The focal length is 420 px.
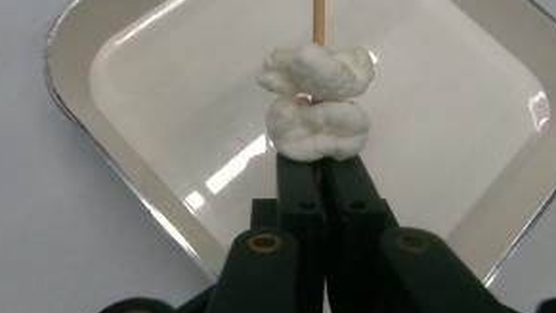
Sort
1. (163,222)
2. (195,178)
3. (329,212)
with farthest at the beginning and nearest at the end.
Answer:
(195,178) > (163,222) > (329,212)

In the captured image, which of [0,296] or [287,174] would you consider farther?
[0,296]

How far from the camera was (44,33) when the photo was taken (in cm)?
14.5

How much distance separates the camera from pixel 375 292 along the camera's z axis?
75 millimetres

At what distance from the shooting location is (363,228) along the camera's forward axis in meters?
0.08

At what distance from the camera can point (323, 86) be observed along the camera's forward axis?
9.5 cm

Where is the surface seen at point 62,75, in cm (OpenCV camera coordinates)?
(-6.6, -2.5, 12.6)

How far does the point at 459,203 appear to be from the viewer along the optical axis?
0.14 meters

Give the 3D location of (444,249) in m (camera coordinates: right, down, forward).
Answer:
(0.028, 0.015, 0.069)

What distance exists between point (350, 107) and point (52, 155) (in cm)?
9.7

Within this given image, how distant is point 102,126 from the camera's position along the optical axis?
13.1 centimetres

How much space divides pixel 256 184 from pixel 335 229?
0.195 ft

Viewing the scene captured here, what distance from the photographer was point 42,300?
0.12 metres

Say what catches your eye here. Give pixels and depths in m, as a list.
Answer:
- tray (85, 18): 0.132 m

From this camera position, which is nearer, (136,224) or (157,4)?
(136,224)

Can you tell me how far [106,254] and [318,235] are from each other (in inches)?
3.05

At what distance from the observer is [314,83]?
9.5 centimetres

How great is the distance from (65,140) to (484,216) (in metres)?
0.14
